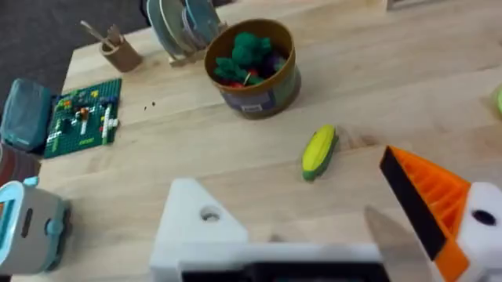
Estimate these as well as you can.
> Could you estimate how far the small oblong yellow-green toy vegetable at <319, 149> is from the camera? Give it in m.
around 0.398 m
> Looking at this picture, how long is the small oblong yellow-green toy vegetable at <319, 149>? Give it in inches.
around 3.6 in
